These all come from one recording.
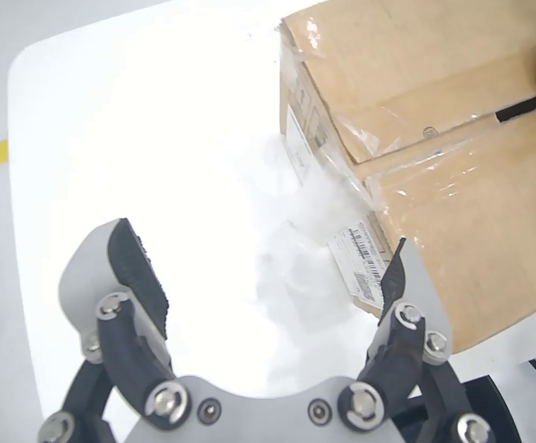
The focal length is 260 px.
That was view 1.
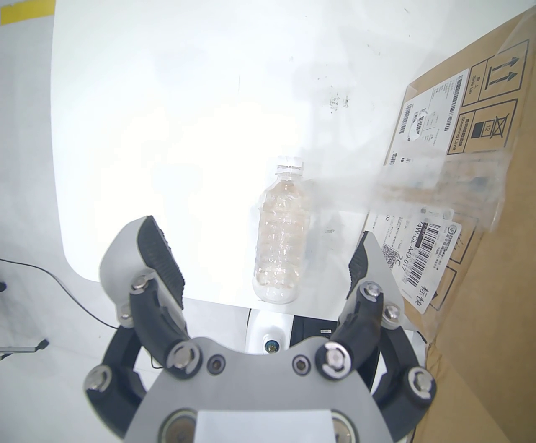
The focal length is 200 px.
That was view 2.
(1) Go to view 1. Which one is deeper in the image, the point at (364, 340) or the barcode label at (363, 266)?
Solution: The point at (364, 340).
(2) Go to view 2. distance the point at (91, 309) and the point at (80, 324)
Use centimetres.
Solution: About 16.4cm.
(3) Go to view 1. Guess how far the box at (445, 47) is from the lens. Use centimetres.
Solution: About 17.6cm.
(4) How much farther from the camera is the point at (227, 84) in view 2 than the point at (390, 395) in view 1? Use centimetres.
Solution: 18.2cm.
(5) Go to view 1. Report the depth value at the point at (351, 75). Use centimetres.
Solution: About 17.2cm.
